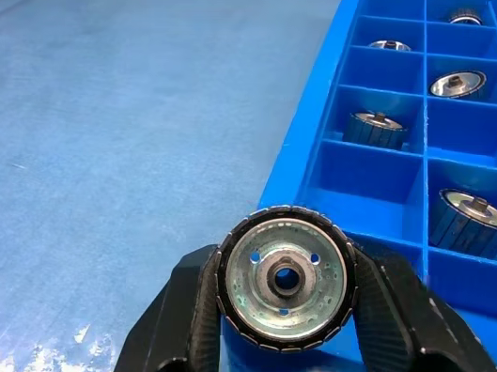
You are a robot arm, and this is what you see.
- Let's figure out how wide the metal roller is.
- 3.2 cm
- What is the distance between the camera and the metal roller?
- 9.2 cm
